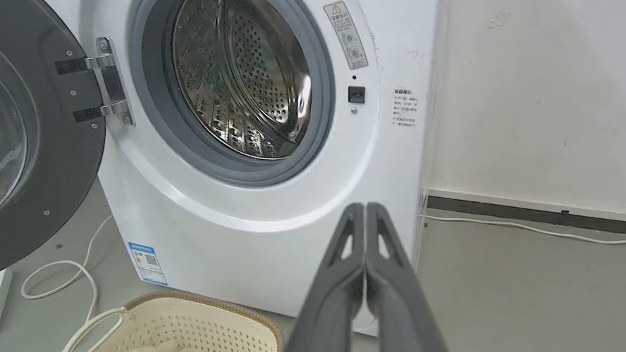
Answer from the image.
1. Determine whether point (574, 127) or point (187, 170) is closer to the camera.
A. point (187, 170)
B. point (574, 127)
A
2. Determine whether point (71, 3) or point (608, 26) is closer to the camera.
A. point (608, 26)
B. point (71, 3)
B
3. Determine whether point (5, 129) or point (142, 203) is closer to the camera.
A. point (142, 203)
B. point (5, 129)
B
4. Between point (295, 257) and point (71, 3), what's the distance?
A. 208.4 cm
B. 25.8 cm
C. 103.8 cm
D. 51.8 cm
D
